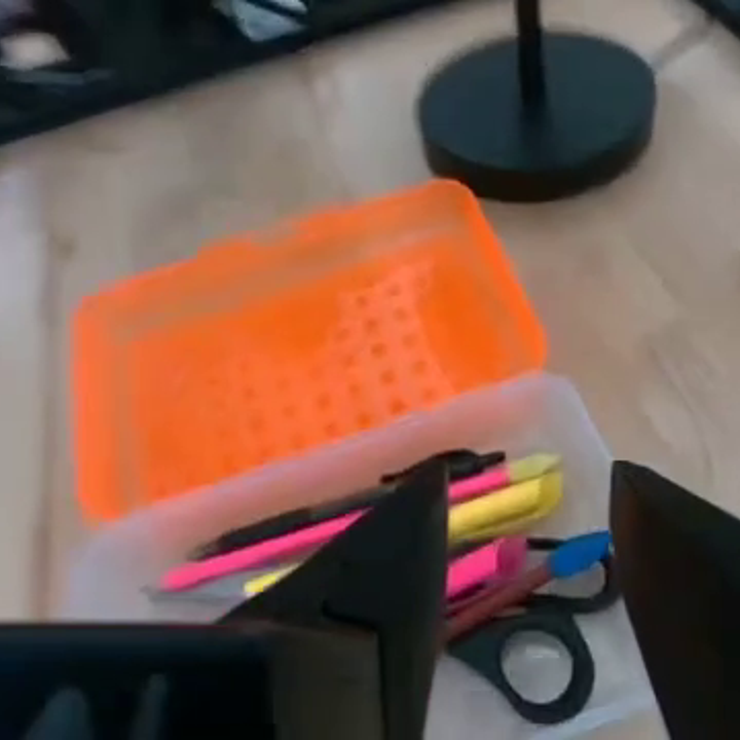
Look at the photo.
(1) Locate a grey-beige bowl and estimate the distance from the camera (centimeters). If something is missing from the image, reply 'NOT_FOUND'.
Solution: NOT_FOUND
